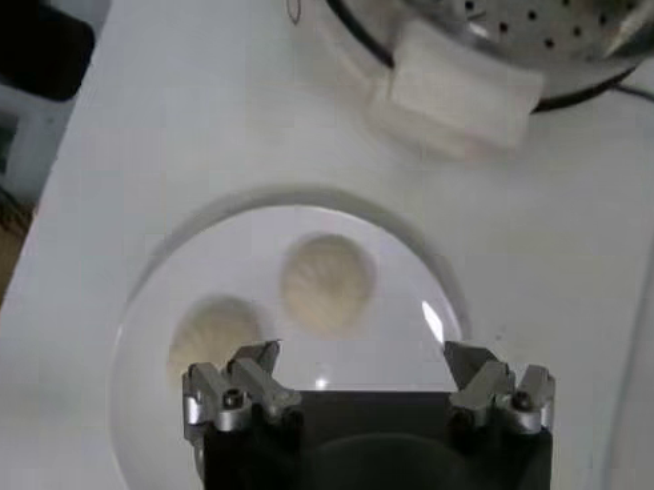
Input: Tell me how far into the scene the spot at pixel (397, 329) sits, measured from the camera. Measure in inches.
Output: 16 in
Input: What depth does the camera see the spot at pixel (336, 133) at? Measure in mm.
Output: 421 mm
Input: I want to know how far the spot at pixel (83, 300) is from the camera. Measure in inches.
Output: 15 in
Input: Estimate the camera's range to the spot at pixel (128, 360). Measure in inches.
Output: 15 in
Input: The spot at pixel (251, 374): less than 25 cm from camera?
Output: Yes
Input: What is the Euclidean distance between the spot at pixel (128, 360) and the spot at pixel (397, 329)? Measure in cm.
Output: 24 cm
